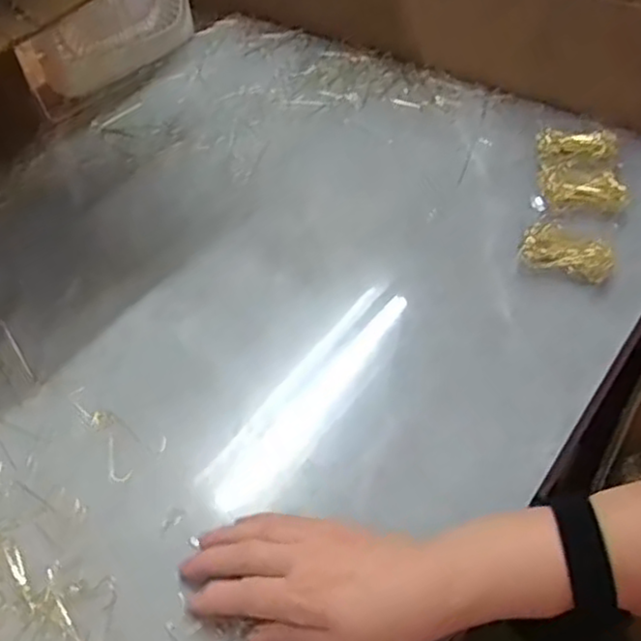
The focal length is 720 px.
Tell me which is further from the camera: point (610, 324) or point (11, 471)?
point (610, 324)

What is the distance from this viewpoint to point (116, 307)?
59.9cm

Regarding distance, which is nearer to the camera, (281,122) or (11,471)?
(11,471)

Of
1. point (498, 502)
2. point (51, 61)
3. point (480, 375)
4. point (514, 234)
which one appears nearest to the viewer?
point (498, 502)

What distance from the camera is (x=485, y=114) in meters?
0.776

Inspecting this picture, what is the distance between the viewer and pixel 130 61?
88.1 centimetres

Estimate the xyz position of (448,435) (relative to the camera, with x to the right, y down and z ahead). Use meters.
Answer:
(0.088, 0.080, 0.493)

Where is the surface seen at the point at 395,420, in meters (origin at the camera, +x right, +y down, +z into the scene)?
(0.052, 0.071, 0.501)

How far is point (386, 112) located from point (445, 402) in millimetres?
394

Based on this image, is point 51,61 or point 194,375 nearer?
point 194,375

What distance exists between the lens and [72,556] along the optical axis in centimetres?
44.6

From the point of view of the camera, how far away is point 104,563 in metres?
0.440

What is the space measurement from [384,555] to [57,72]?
71.6 cm

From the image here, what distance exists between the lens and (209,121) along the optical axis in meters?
0.792

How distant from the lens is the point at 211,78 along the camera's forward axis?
2.794ft

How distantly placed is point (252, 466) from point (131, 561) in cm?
10.0

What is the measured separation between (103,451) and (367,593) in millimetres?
221

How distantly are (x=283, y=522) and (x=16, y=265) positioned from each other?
1.254 feet

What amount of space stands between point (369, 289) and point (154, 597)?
0.282 metres

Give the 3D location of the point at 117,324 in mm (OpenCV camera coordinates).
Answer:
(-165, 4, 584)

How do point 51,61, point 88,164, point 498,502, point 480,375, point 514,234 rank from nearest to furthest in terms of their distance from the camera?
point 498,502 → point 480,375 → point 514,234 → point 88,164 → point 51,61

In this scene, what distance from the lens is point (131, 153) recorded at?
2.472 ft

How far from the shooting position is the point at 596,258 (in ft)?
1.951
